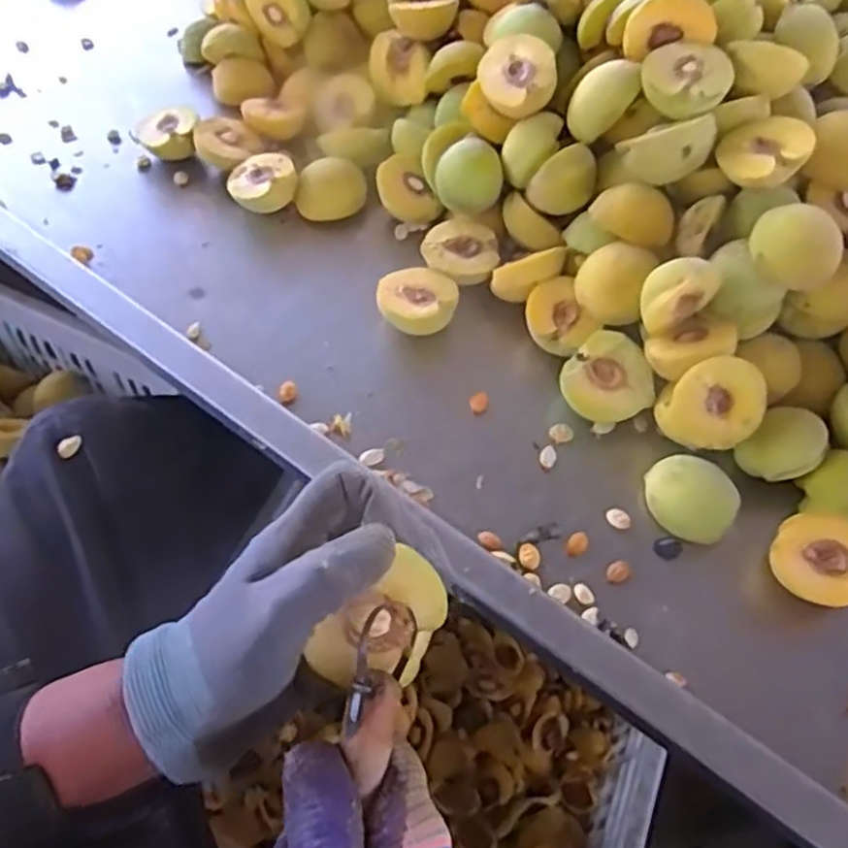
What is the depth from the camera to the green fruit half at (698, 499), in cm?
48.8
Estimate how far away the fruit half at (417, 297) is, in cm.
57.6
